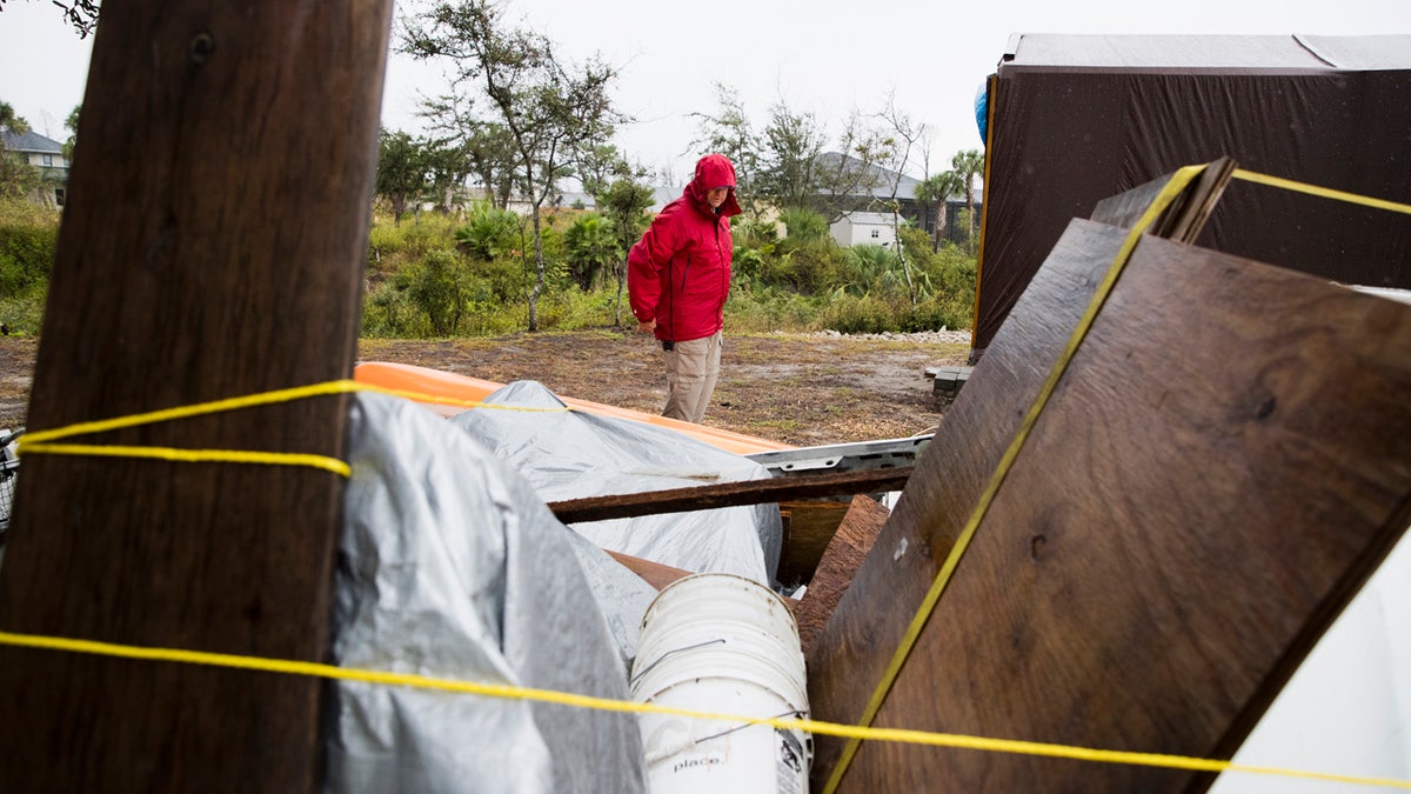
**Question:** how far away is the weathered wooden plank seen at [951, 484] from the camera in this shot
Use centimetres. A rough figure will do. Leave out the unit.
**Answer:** 156

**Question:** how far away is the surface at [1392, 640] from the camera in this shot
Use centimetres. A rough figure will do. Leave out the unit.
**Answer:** 114

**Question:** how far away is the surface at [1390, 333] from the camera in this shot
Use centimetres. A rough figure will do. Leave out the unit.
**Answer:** 89

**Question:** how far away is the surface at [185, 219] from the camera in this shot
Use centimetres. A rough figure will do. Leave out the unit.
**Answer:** 91

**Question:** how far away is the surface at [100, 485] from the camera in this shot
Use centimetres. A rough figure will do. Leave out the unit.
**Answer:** 92

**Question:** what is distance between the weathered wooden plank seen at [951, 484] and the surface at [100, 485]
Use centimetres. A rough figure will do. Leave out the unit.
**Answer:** 109

